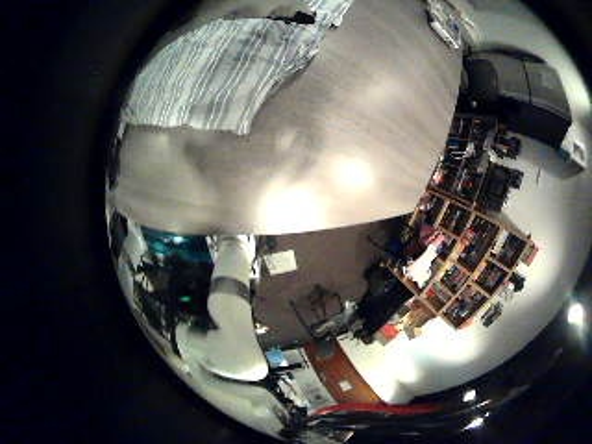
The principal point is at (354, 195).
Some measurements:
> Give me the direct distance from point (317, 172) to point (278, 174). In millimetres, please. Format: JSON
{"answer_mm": 72}
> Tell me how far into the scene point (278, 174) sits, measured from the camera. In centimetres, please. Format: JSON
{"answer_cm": 22.2}
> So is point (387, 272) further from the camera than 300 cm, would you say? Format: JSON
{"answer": false}
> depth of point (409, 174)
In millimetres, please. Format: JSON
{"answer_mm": 406}
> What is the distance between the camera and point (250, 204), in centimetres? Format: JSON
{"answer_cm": 21.2}
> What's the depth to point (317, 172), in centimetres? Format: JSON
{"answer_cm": 25.9}
